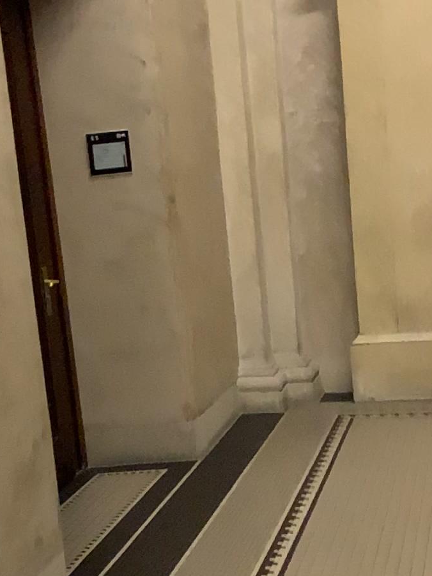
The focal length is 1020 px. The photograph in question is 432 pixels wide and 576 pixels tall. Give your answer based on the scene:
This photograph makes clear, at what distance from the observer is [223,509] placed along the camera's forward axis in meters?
4.38

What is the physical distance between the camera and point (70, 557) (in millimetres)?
3867

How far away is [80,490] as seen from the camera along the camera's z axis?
475 cm

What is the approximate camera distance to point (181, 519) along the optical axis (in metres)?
4.30
